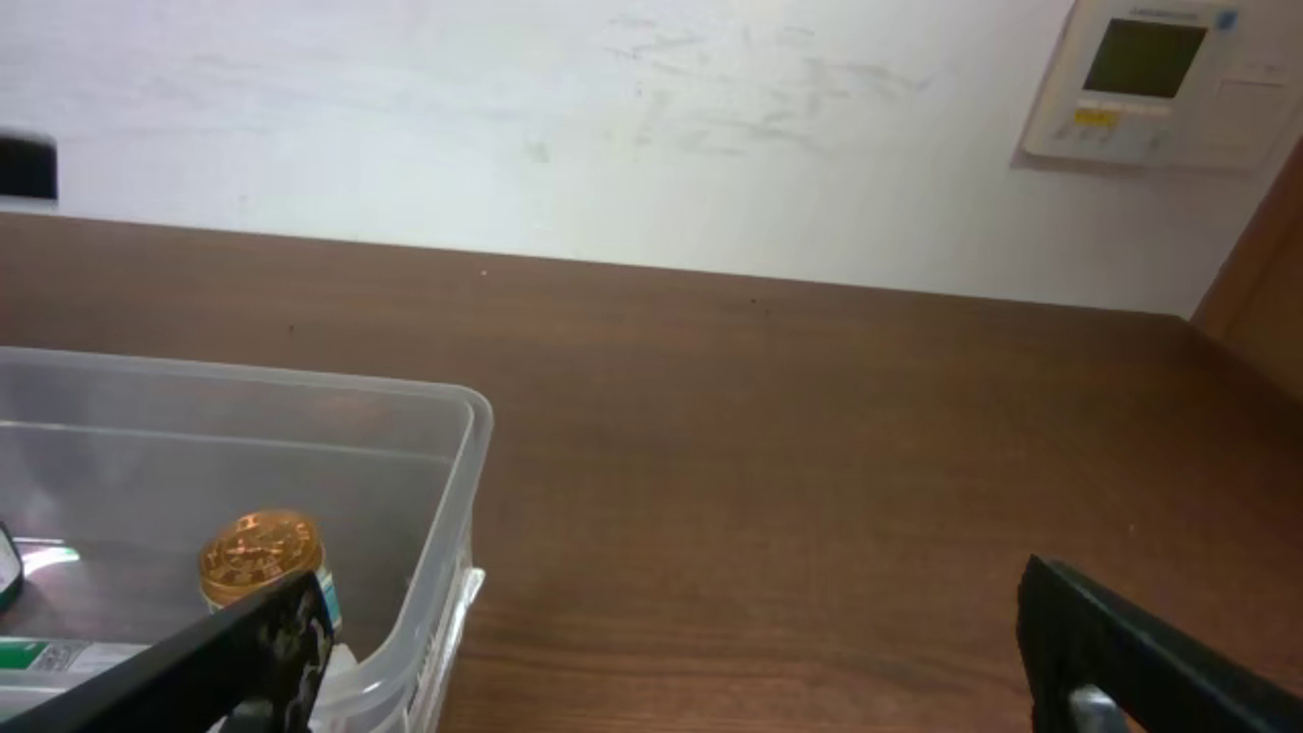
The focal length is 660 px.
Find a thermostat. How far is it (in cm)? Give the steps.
Position in the image: (1132, 80)
Edge pixels: (1052, 71), (1216, 87)
Size in the image = sqrt((1216 - 1052)^2 + (87 - 71)^2) = 165 px
True size ≈ 13.7 cm
Distance from the camera = focal length * true size / size in the image = 660 * 13.7 / 165 = 54.8 cm
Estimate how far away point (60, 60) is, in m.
0.530
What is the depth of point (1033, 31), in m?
0.520
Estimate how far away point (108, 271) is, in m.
0.517
